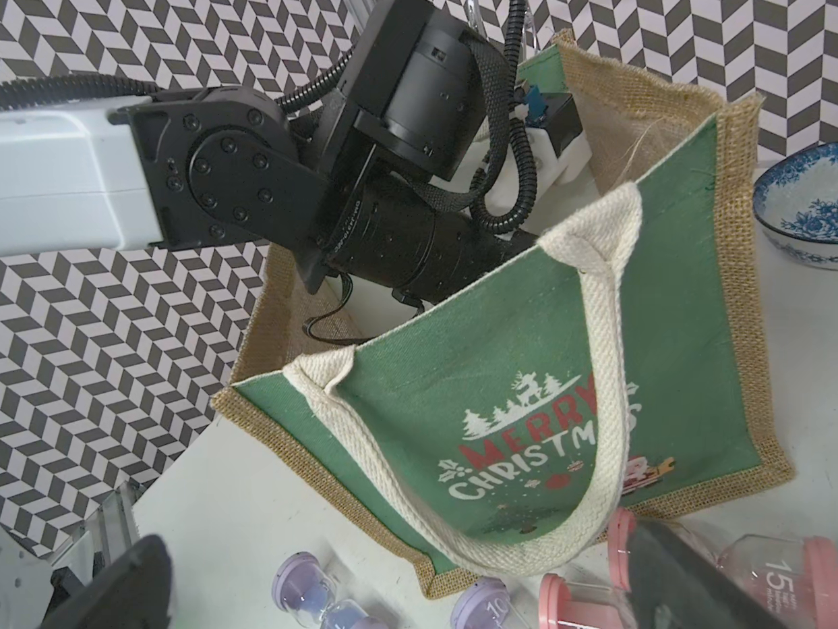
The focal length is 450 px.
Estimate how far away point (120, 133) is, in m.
0.187
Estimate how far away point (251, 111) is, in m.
0.198
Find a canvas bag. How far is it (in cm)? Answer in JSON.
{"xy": [456, 429], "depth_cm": 22.2}
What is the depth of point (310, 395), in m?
0.192
